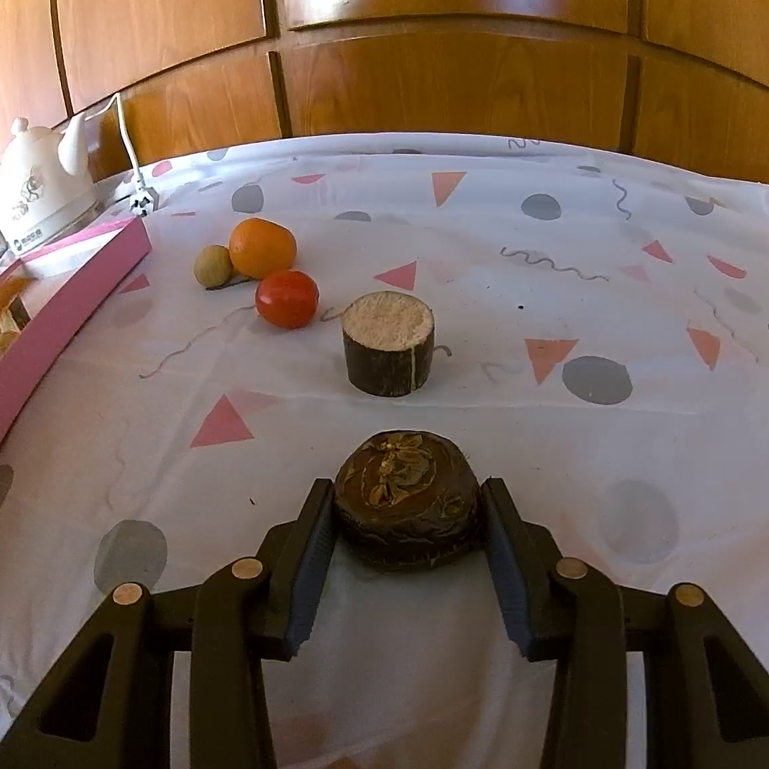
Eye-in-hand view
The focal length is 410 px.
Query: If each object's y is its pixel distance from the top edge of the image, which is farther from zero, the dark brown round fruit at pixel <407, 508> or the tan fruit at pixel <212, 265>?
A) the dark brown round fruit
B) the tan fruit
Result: A) the dark brown round fruit
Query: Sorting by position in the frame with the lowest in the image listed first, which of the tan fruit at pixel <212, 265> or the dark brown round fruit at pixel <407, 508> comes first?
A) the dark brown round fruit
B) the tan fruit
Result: A) the dark brown round fruit
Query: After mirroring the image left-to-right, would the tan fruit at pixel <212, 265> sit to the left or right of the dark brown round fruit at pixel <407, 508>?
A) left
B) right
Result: B) right
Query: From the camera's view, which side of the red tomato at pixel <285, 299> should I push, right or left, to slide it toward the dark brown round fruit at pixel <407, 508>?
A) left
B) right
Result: A) left
